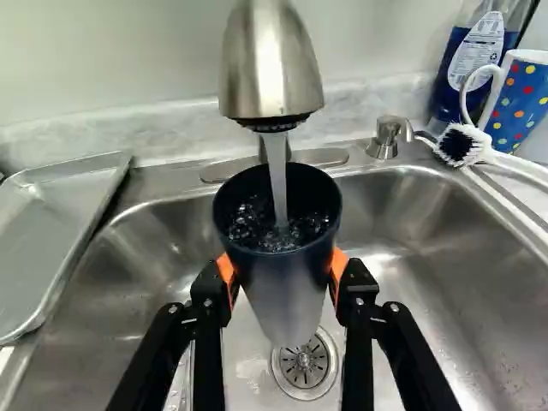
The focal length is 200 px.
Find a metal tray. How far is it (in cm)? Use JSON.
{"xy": [52, 205], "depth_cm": 33.2}
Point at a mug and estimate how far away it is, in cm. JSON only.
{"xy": [509, 93], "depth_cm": 27.4}
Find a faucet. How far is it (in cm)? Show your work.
Pixel: (392, 128)
Edge pixels: (384, 158), (399, 117)
Size in pixels = sqrt((399 - 384)^2 + (158 - 117)^2) = 44 px
Real size: about 6.9 cm
Distance = focal length * real size / size in pixels = 200 * 6.9 / 44 = 31.4 cm
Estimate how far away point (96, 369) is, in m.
0.24
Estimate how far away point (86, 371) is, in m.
0.23
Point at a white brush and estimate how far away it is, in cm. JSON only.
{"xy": [463, 145], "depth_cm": 29.8}
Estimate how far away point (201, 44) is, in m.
0.31
